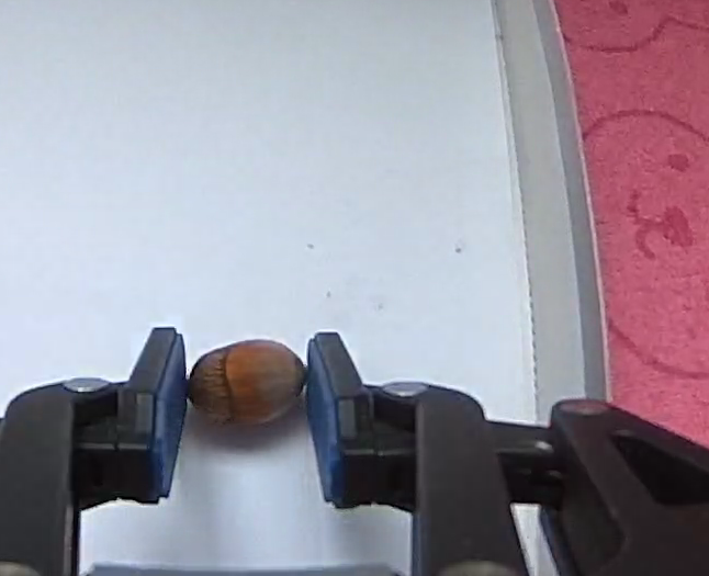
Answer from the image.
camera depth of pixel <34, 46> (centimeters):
22.9
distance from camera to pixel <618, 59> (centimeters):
23.4
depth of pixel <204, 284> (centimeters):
19.2
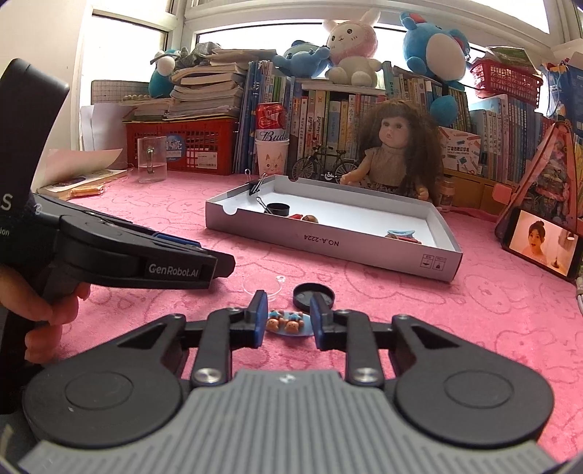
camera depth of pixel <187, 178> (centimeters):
61.5
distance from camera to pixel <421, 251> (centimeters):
25.3
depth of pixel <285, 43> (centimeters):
74.3
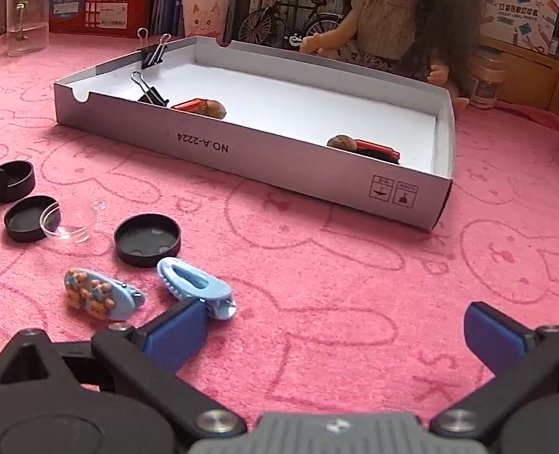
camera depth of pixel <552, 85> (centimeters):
46.7
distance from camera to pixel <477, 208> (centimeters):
26.8
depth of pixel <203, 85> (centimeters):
40.2
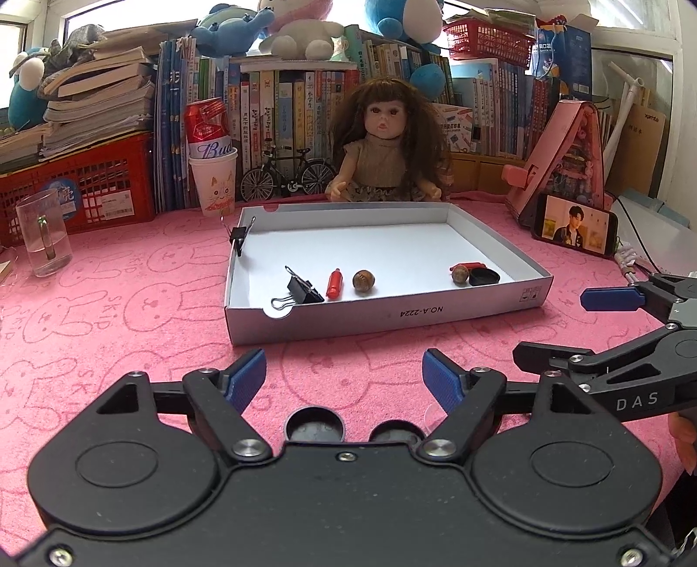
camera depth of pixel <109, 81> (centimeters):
33.3
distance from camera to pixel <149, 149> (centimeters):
44.1
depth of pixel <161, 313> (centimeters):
25.9
